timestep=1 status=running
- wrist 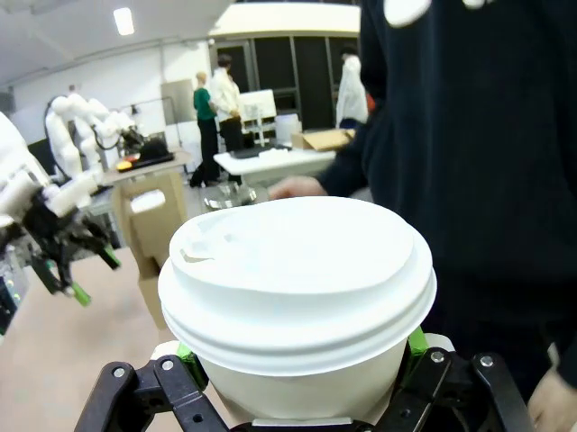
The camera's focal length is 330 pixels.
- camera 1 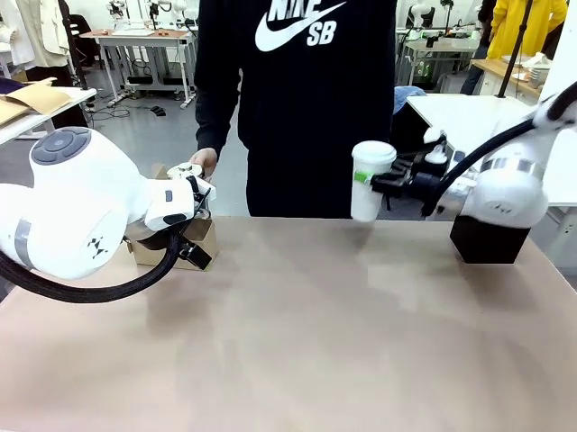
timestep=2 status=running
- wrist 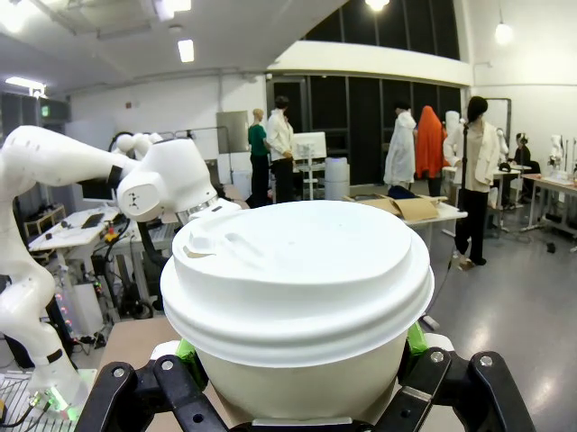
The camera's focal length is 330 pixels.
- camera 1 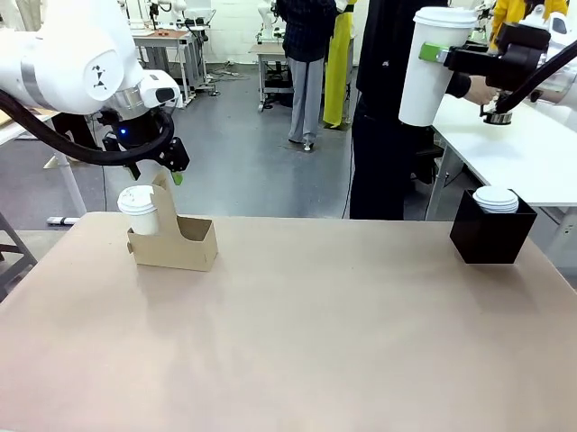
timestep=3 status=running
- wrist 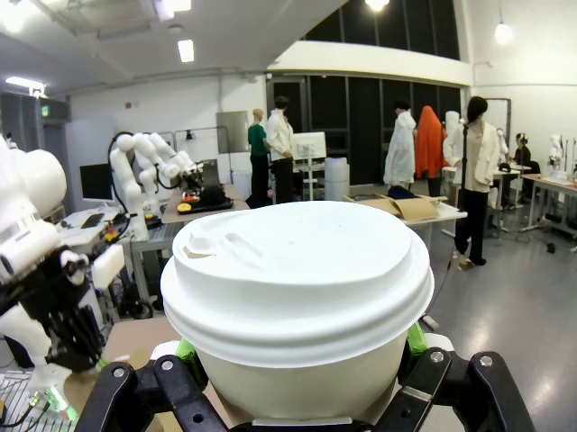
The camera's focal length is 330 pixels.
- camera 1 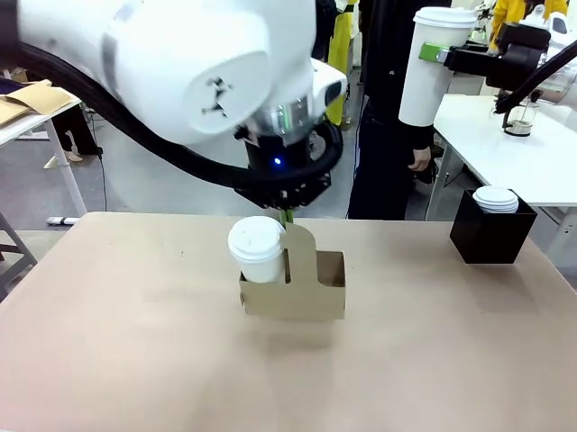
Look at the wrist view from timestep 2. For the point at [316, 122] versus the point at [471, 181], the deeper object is the point at [316, 122].
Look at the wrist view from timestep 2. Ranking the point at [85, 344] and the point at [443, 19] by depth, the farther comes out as the point at [443, 19].
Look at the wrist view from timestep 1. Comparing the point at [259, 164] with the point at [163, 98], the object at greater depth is the point at [163, 98].
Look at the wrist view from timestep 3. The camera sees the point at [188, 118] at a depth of 5.9 m.
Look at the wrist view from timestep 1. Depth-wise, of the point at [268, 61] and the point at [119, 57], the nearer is the point at [119, 57].
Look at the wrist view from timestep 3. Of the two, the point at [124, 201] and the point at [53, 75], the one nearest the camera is the point at [124, 201].
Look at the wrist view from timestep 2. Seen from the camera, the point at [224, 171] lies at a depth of 6.3 m.
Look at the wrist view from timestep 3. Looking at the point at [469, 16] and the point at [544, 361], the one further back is the point at [469, 16].
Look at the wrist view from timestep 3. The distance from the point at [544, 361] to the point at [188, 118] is 6.4 m.
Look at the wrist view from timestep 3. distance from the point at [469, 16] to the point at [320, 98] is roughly 3.9 m
